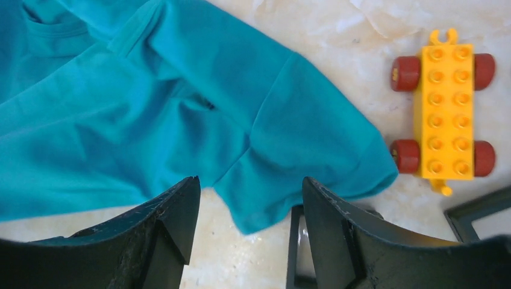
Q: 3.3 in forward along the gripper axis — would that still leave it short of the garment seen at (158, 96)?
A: Yes
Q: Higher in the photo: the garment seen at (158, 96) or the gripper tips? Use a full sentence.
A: In the photo, the garment seen at (158, 96) appears higher than the gripper tips.
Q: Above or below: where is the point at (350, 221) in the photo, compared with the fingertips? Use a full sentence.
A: In the photo, the point at (350, 221) is below the fingertips.
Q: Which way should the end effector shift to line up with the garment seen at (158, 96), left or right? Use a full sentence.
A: To grasp the garment seen at (158, 96), the jaws have to slide left.
